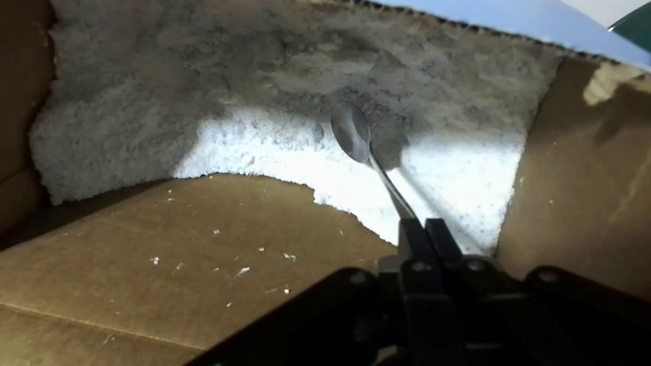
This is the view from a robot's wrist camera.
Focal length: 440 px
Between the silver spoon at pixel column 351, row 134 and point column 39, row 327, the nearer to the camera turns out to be point column 39, row 327.
